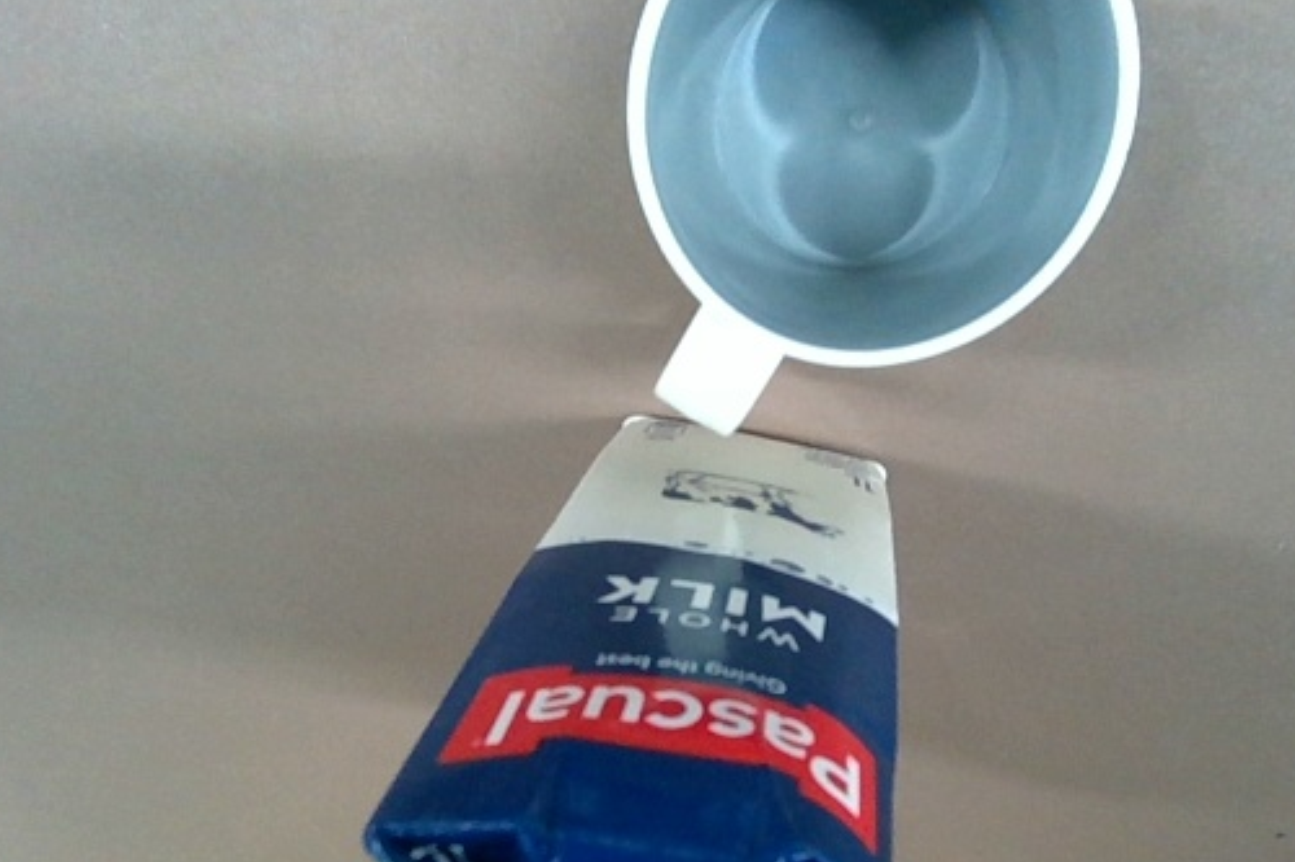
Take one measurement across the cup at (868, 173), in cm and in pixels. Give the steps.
Physical size: about 7.8 cm
Edges: (633, 173), (1122, 173)
Apparent size = 1122 - 633 = 489 px
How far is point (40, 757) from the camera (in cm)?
34.8
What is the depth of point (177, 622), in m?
0.321
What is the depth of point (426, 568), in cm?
30.3
